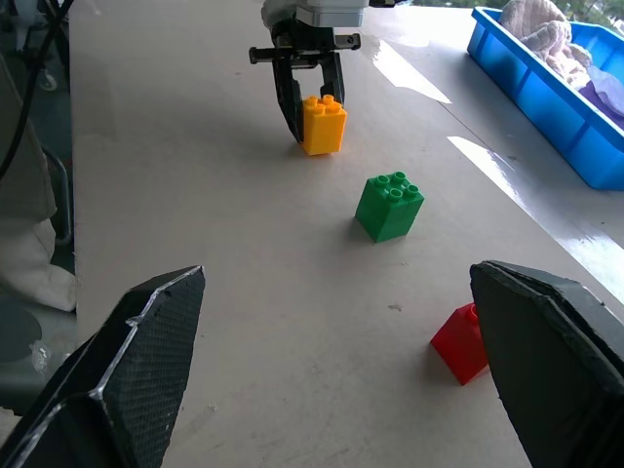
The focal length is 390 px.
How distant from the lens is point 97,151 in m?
0.291

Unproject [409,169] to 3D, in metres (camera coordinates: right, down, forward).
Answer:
(0.088, -0.057, 0.336)

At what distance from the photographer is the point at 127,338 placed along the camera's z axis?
0.063 m

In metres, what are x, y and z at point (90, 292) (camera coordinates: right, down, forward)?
(-0.121, 0.033, 0.211)

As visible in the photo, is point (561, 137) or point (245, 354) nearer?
point (245, 354)

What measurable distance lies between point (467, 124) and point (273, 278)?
0.980ft

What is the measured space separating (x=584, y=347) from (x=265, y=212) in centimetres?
22.9

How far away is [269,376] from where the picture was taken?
194 millimetres

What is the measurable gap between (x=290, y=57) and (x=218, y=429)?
265mm

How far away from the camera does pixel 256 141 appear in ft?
1.075

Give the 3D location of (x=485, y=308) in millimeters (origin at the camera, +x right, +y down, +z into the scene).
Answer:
(43, 18, 92)

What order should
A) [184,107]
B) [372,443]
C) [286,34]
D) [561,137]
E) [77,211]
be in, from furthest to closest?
[561,137], [184,107], [286,34], [77,211], [372,443]

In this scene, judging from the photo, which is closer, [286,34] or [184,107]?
[286,34]

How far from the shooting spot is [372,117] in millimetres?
388

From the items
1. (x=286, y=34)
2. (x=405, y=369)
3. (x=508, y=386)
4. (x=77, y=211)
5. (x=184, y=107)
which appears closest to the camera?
(x=508, y=386)

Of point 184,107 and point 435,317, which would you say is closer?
point 435,317

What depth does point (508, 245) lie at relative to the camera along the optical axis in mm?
289

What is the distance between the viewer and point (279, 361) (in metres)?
0.200

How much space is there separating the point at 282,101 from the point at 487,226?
19.2cm

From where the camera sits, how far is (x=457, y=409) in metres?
0.196

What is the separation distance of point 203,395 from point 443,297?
0.507ft

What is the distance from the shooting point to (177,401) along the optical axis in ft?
0.265
